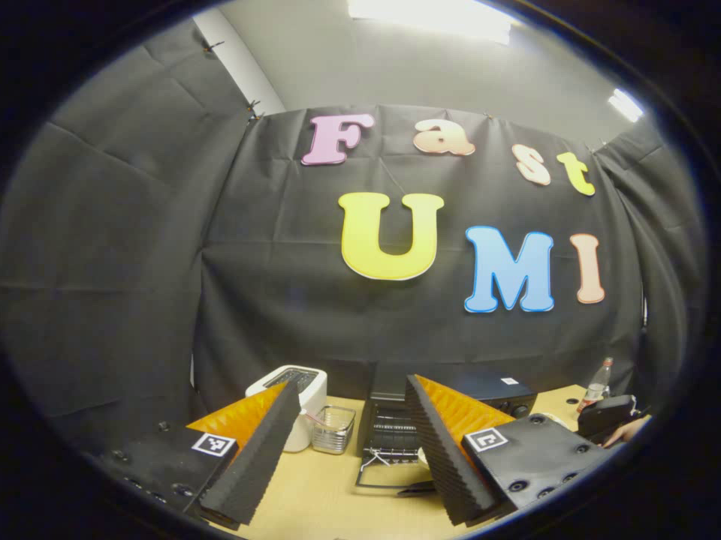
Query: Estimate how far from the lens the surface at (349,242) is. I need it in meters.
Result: 0.774 m.
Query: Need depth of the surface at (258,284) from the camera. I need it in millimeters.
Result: Close to 759 mm.
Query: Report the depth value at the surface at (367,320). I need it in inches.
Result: Roughly 28.5 in from the viewpoint.
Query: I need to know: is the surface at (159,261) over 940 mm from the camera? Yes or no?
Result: no
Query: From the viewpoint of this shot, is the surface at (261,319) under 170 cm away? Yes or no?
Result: yes
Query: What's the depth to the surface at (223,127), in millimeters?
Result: Depth: 793 mm.
